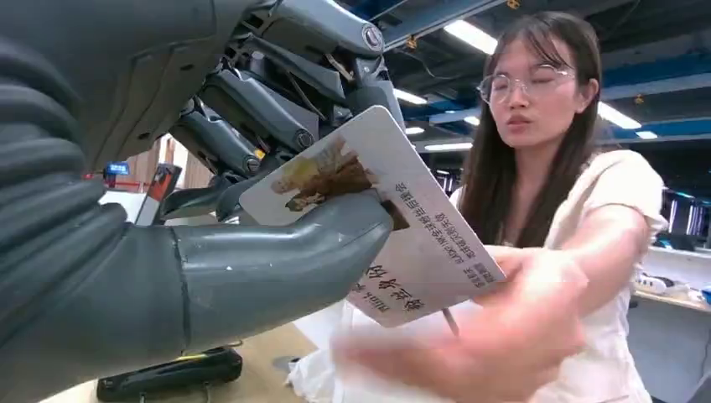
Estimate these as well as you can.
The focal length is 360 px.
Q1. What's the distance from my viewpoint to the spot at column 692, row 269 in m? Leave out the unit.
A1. 1.900

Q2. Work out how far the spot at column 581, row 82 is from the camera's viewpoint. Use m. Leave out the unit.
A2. 0.545

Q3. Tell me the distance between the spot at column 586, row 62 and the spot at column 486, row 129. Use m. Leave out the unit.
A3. 0.171

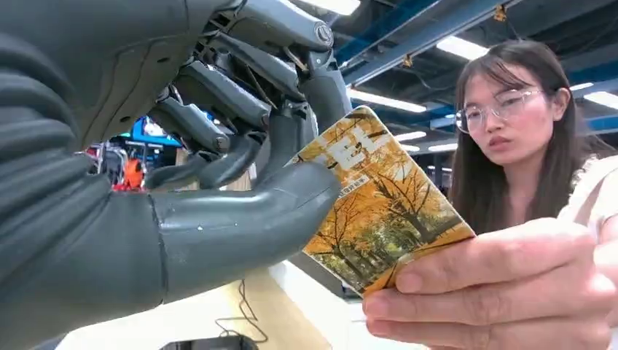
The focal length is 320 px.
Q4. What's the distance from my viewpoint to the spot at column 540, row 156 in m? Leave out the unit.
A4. 0.535

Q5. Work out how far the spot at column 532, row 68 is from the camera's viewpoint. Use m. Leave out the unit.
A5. 0.507

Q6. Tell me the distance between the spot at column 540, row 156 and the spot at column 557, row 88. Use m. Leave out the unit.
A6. 0.113

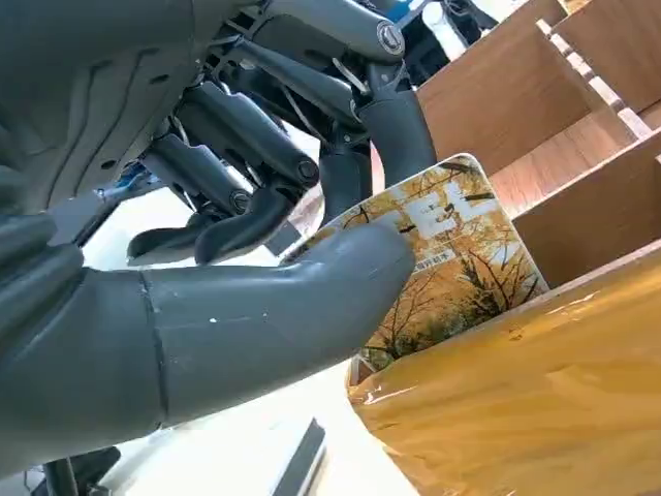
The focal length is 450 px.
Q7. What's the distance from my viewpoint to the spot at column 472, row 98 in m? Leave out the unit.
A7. 0.223

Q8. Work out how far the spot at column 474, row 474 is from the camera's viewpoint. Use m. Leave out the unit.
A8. 0.125

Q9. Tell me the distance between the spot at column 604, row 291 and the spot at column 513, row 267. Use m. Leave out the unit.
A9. 0.020

